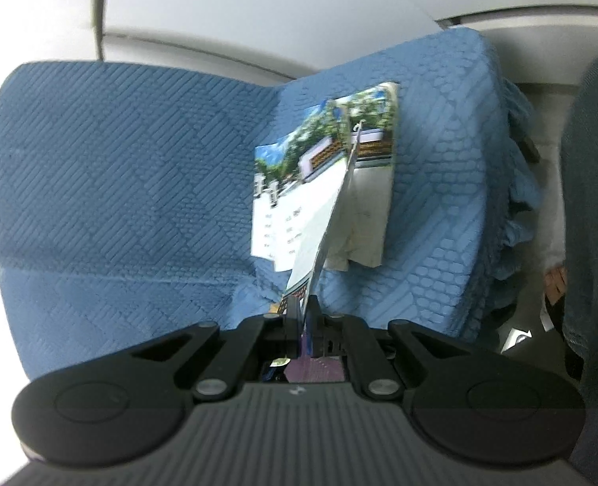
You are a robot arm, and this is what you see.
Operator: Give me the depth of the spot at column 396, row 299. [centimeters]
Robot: 24.3 cm
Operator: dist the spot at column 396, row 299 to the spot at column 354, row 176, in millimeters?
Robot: 123 mm
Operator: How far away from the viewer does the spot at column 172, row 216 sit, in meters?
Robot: 0.413 m
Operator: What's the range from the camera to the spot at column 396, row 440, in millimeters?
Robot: 40 mm
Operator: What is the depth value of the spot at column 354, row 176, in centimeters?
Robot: 27.6 cm
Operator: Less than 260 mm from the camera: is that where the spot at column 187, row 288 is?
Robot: No
